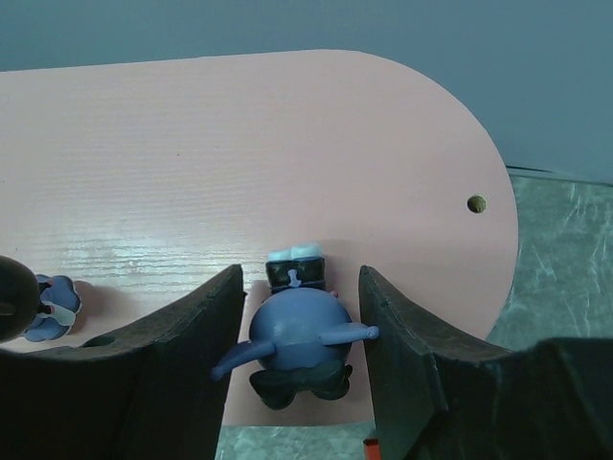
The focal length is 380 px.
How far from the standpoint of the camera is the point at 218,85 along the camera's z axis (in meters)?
0.20

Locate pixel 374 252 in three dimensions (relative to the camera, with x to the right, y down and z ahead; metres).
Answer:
(0.027, 0.011, 0.164)

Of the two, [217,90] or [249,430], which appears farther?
[249,430]

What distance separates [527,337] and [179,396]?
51.4cm

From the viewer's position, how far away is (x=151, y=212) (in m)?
0.18

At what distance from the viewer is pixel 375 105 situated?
0.614ft

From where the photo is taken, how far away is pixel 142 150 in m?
0.19

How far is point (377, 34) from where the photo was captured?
1.227 feet

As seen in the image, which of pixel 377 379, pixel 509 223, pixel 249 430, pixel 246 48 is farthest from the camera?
pixel 249 430

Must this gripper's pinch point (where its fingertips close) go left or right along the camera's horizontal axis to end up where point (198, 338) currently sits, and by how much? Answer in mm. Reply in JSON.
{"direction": "left", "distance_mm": 23}

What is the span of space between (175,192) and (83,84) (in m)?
0.09

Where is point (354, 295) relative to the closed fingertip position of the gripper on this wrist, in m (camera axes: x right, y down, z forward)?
(0.023, 0.010, 0.009)

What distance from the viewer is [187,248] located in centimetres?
17.0

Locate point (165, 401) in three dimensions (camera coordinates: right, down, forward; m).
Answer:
(-0.029, 0.034, 0.073)

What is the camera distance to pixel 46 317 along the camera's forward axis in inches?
5.81

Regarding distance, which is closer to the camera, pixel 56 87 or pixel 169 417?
pixel 169 417

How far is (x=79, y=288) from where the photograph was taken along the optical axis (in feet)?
0.55

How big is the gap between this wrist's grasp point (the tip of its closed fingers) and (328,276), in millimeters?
17

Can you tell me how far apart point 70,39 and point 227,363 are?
50.5 centimetres

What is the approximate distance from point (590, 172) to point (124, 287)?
0.62 meters

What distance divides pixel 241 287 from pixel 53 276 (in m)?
0.09

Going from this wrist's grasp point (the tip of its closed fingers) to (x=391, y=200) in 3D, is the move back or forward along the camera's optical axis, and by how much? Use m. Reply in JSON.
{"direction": "forward", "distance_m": 0.021}

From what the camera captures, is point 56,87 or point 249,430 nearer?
point 56,87

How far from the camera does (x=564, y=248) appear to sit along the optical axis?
0.52 metres

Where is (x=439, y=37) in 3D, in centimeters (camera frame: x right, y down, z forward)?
(12.3, -18.7, 36.6)

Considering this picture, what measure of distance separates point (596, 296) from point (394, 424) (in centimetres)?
54.5

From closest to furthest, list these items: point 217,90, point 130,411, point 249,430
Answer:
point 130,411 < point 217,90 < point 249,430
